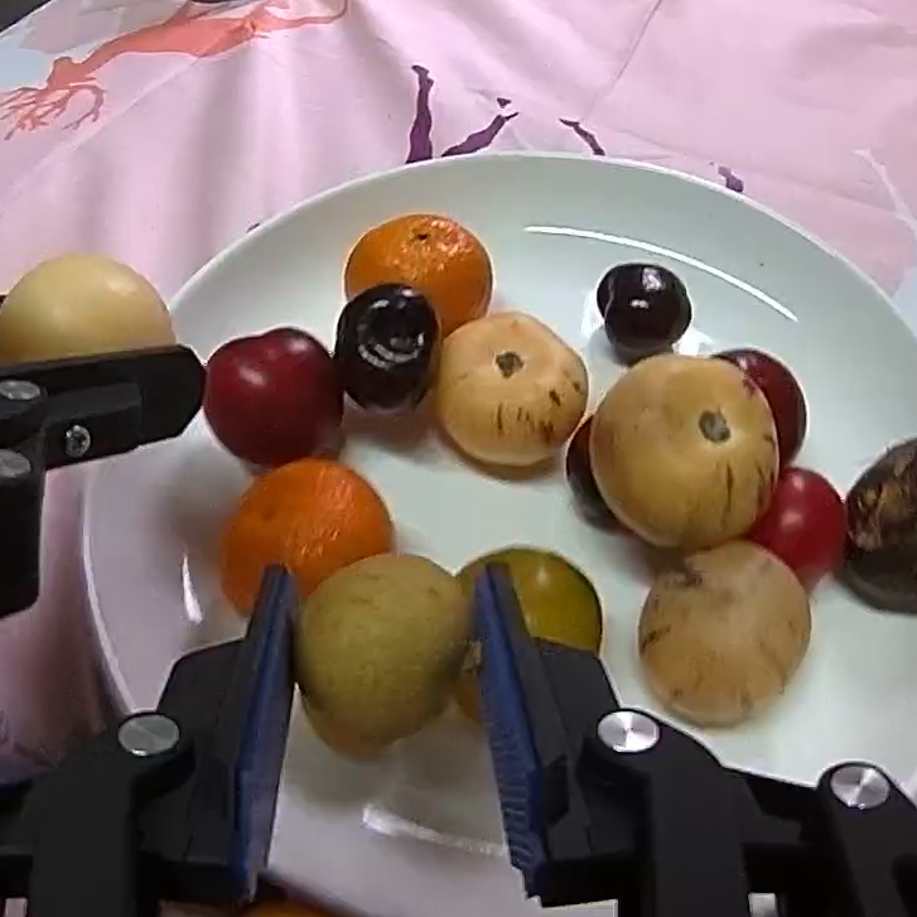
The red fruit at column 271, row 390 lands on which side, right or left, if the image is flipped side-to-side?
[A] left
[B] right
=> B
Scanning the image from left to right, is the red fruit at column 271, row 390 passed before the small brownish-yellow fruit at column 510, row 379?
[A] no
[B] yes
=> B
